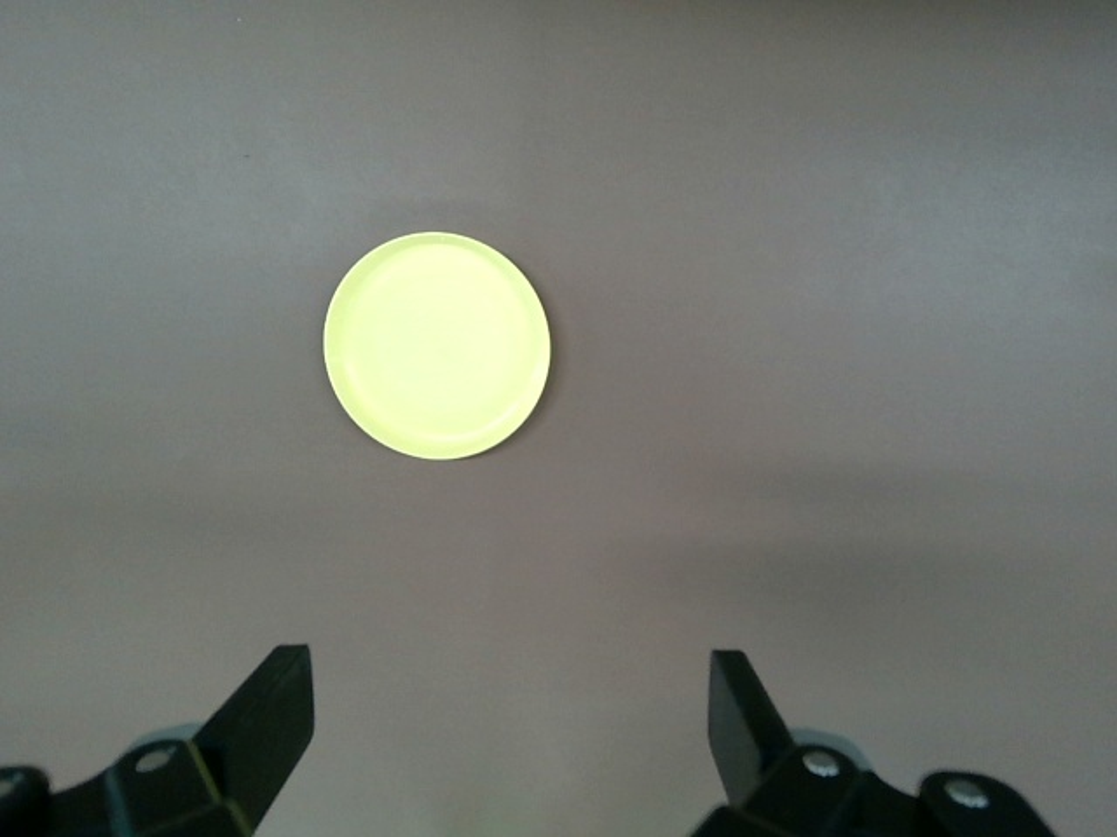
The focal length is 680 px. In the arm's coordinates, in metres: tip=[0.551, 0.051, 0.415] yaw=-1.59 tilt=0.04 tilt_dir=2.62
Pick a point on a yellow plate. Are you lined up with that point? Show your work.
Yellow plate: at (437, 340)
Spot straight below the gripper: (554, 418)
Gap right in the image ≈ -0.096 m
Gap up in the image ≈ 0.068 m
Image right, in the arm's axes = (cos(yaw), sin(yaw)) = (cos(-1.59), sin(-1.59)) = (-0.019, -1.000)
Image up, in the arm's axes = (-sin(yaw), cos(yaw)) = (1.000, -0.019)
Move = gap right · image right + gap up · image up = -0.096 · (-0.019, -1.000) + 0.068 · (1.000, -0.019) = (0.070, 0.095) m
Goal = tip + move = (0.551, 0.051) + (0.070, 0.095) = (0.621, 0.146) m
Distance to move = √(0.070² + 0.095²) = 0.118 m
Lined up (within 0.02 m)? 0.118 ≥ 0.02, so no
